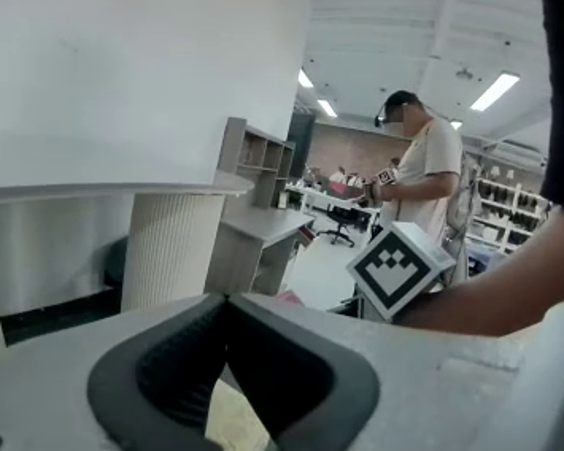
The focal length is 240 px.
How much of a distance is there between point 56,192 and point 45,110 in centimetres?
57.8

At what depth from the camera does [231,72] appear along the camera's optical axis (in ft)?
3.97

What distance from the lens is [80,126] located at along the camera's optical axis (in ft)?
1.93

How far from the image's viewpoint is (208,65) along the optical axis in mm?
1032

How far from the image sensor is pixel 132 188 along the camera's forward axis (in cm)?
36.1

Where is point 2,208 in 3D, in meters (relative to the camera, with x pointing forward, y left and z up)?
(0.438, 0.857, 0.004)

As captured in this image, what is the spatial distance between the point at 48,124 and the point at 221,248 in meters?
1.16

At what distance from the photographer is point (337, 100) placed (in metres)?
5.27

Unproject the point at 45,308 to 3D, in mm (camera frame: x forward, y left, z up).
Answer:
(678, 917, -398)

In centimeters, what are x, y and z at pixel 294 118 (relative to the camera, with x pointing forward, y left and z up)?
(255.7, -17.8, 119.8)

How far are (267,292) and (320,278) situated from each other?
0.98 metres

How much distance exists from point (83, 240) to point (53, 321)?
0.40 m

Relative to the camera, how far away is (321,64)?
11.959 ft

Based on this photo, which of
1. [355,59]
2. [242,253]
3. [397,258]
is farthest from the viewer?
[355,59]

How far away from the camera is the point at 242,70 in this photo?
1294 millimetres

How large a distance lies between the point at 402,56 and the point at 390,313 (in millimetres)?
3811

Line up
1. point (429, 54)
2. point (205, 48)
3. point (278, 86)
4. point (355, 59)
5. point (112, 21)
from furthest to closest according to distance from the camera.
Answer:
1. point (355, 59)
2. point (429, 54)
3. point (278, 86)
4. point (205, 48)
5. point (112, 21)

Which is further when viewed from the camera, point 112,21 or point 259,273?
point 259,273

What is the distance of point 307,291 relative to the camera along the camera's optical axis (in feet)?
8.43

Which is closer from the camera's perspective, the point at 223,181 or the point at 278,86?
the point at 223,181

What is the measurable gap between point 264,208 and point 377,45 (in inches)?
108.18

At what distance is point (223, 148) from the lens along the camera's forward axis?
137.4cm

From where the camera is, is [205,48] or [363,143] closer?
[205,48]
